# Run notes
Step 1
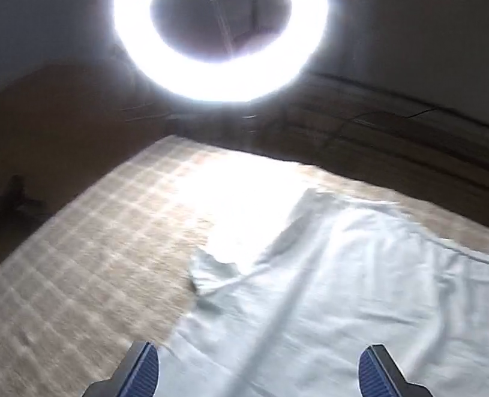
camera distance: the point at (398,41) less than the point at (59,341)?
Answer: No
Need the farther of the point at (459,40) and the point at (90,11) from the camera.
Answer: The point at (90,11) is further away.
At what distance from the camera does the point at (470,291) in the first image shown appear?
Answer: About 31.7 cm from the camera.
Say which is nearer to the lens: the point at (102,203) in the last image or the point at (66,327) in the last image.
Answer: Going with the point at (66,327) in the last image.
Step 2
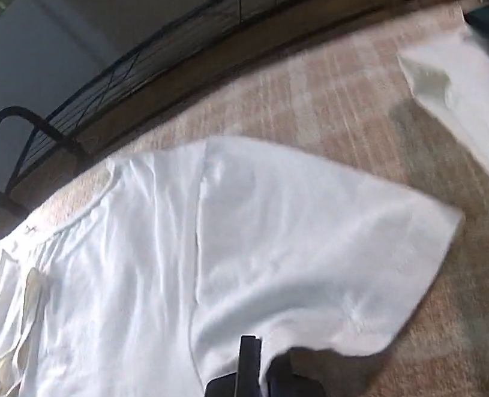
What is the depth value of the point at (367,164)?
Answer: Maybe 15.8 cm.
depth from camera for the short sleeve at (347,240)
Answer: 13.7 cm or so.
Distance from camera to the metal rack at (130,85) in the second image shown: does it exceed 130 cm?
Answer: No
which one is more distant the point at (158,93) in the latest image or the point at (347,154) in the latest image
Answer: The more distant is the point at (158,93) in the latest image.
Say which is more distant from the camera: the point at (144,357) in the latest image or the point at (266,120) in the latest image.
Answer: The farther one is the point at (266,120) in the latest image.
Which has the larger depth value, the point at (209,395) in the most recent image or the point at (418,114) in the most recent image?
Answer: The point at (418,114) in the most recent image, it's more distant.
